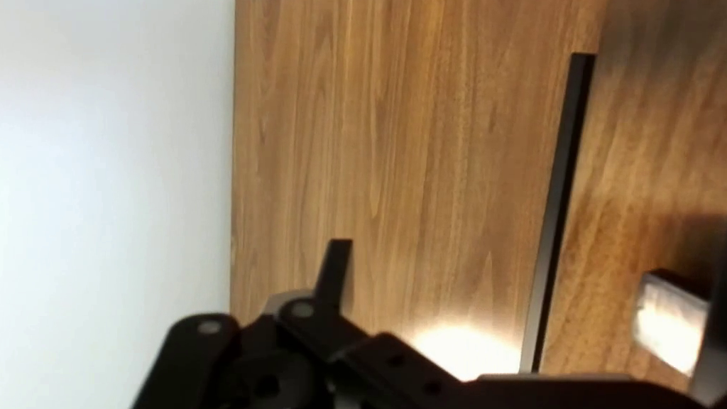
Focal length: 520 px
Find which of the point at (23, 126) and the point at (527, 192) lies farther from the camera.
point at (23, 126)

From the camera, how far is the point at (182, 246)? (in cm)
77.5

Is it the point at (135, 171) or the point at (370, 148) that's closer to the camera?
point at (370, 148)

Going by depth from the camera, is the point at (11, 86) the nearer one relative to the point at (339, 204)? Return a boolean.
False

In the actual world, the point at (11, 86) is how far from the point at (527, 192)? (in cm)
60.7

